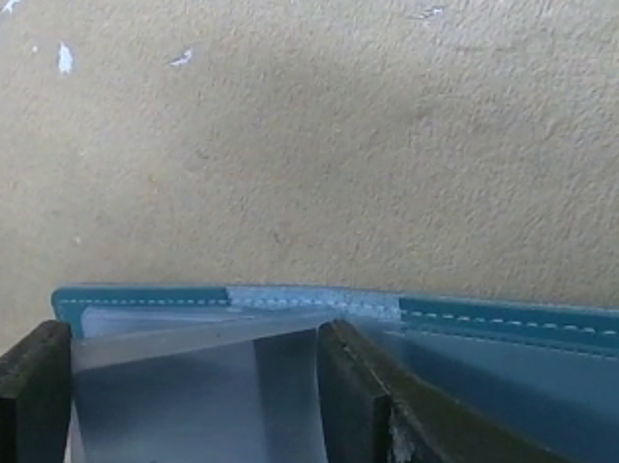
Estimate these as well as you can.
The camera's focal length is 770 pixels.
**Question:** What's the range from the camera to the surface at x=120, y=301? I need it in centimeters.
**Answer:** About 19.1 centimetres.

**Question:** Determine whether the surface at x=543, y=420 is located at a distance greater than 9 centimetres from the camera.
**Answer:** Yep.

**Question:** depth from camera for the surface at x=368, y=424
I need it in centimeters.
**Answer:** About 11.4 centimetres.

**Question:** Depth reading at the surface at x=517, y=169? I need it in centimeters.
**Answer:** About 13.3 centimetres.

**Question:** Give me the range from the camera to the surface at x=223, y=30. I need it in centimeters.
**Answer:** About 15.4 centimetres.

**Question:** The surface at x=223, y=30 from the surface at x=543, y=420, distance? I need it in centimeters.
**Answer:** About 9.4 centimetres.

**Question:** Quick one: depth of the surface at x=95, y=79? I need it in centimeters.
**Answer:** About 17.6 centimetres.

